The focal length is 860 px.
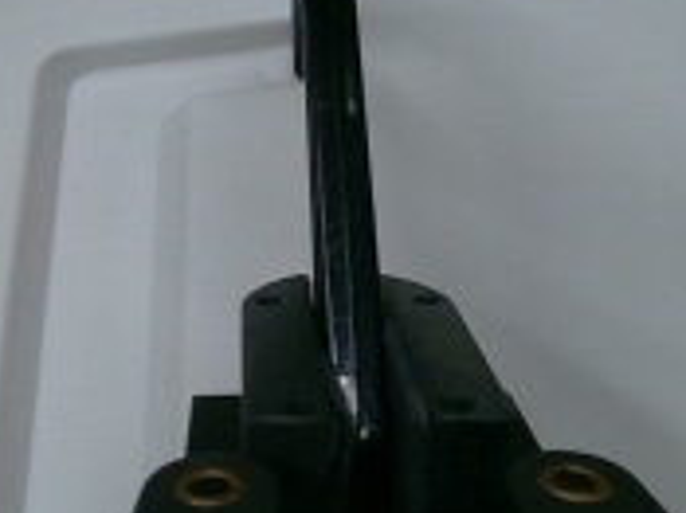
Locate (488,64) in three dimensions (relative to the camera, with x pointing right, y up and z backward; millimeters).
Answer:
(28, 37, -170)

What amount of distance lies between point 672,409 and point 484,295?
3.3 cm

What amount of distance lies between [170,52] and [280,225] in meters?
0.054

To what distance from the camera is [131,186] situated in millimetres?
167

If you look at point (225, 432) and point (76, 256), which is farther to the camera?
point (76, 256)

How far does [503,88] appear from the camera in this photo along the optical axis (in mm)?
168

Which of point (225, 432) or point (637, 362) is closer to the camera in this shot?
point (225, 432)

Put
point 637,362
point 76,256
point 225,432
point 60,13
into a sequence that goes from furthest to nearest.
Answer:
point 60,13 > point 76,256 > point 637,362 > point 225,432

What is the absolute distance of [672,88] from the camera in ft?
0.557

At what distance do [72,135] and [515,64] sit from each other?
0.090 metres

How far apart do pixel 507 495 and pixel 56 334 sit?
0.103 metres

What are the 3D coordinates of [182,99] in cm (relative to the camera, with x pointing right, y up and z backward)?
(-3.4, 3.2, -17.6)

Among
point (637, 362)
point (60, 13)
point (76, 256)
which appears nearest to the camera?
point (637, 362)

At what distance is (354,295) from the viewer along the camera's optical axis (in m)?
0.089

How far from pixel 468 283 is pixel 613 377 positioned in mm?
27

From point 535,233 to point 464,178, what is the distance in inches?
0.64

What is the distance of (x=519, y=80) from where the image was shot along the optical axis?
0.168m

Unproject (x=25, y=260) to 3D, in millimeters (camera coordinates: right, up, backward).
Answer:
(-59, -1, -154)

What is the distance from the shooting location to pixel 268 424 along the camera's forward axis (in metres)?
0.073

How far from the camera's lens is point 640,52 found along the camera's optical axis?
0.172 metres

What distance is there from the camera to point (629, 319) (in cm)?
14.4

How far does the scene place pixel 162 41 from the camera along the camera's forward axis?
176 millimetres

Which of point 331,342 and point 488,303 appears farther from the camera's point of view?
point 488,303
